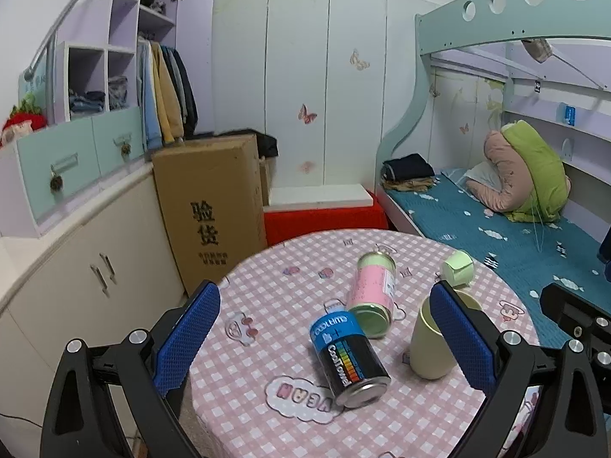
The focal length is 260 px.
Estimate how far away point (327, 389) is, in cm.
27.2
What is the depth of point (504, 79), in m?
1.632
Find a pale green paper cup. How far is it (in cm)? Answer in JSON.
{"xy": [433, 360], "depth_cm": 24.7}
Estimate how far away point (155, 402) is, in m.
0.042
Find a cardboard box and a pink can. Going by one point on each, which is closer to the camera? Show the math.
Cardboard box: at (208, 183), depth ≈ 104.1 cm
Pink can: at (371, 300), depth ≈ 33.3 cm
Comparison: 33.3 < 104.1
Closer: pink can
